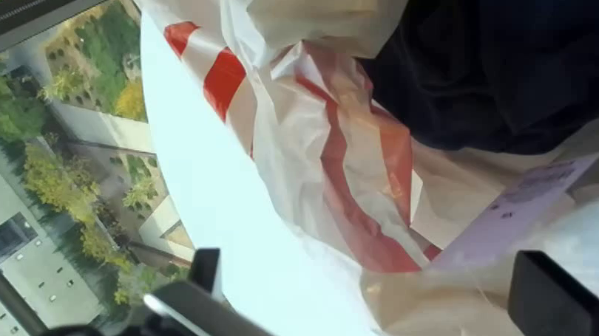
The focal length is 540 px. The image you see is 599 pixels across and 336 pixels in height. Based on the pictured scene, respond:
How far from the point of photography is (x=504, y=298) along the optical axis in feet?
0.833

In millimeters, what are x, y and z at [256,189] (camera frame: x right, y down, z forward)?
(-49, 24, 609)

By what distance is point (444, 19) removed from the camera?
0.959ft

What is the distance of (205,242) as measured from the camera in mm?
771

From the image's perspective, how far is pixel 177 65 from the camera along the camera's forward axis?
23.58 inches

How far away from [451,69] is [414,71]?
2.0cm

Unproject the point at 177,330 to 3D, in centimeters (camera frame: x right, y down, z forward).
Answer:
(-2.4, 3.3, 10.6)

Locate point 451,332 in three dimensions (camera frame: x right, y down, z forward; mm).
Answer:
(68, 74, 245)

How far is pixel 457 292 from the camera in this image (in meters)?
0.253

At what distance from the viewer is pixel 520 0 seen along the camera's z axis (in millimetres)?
262

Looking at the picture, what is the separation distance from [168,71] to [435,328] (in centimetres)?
46.8

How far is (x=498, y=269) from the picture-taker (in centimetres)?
25.4

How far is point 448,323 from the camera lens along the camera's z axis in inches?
9.68

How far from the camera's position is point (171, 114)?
0.662 m
